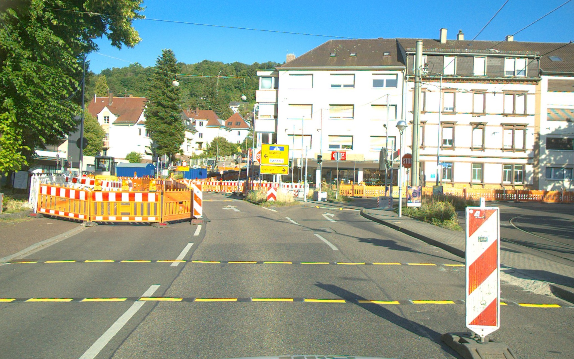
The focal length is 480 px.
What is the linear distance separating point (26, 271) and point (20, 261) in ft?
4.29

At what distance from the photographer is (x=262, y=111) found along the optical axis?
51.1 m

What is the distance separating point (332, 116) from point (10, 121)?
1422 inches

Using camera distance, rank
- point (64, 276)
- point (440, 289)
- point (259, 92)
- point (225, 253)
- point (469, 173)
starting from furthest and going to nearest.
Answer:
point (259, 92)
point (469, 173)
point (225, 253)
point (64, 276)
point (440, 289)

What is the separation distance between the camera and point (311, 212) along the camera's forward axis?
22.5m

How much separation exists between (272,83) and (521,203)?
86.6ft

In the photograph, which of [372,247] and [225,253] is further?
[372,247]

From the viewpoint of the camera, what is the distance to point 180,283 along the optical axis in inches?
272

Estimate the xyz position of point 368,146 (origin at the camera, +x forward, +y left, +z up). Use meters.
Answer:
(48.26, -7.69, 2.85)

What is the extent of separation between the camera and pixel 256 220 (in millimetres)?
17891

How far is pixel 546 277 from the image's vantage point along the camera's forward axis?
24.6 ft

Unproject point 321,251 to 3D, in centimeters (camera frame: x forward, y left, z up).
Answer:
(1031, -64, -152)

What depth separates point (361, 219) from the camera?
1951 cm

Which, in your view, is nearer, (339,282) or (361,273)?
(339,282)

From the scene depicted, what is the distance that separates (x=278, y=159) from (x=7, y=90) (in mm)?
15659

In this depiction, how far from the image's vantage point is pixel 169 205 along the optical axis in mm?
15287

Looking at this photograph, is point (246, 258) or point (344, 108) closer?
point (246, 258)

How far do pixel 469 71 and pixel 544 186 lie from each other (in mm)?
13038

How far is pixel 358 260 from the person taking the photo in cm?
940

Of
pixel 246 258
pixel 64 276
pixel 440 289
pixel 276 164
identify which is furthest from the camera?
pixel 276 164

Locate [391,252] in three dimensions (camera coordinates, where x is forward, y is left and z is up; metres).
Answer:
(10.39, -2.15, -1.56)

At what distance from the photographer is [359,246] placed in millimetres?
11115

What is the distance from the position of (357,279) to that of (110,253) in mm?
5159
